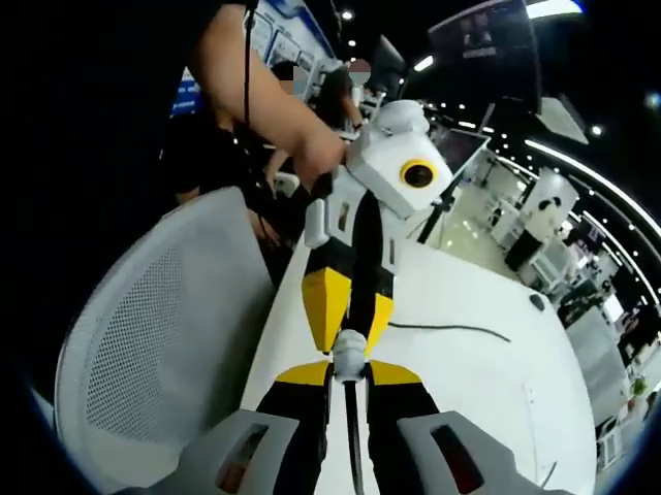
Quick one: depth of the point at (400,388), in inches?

About 3 in from the camera.

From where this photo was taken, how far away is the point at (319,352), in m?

Around 0.29 m.

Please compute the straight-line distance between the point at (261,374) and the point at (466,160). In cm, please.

Estimated: 64 cm.

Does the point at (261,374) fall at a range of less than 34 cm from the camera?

yep

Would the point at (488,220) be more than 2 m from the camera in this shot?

yep

